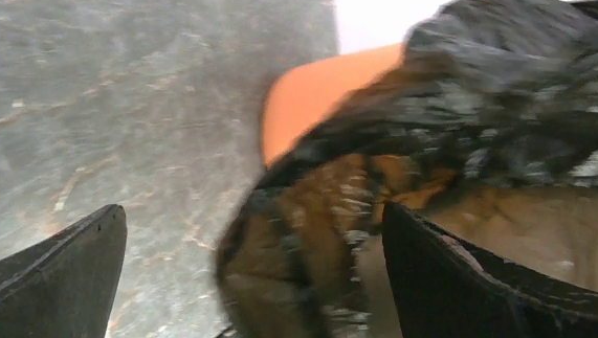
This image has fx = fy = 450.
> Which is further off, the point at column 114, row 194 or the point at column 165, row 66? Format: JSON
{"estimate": "point at column 165, row 66"}
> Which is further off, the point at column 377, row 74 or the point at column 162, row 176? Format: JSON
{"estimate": "point at column 377, row 74"}
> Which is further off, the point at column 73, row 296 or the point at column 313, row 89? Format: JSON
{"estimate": "point at column 313, row 89"}
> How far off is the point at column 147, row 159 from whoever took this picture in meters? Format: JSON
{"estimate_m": 0.334}
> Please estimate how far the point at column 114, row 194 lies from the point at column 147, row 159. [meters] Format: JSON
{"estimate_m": 0.042}
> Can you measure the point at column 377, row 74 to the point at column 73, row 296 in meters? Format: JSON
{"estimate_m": 0.409}
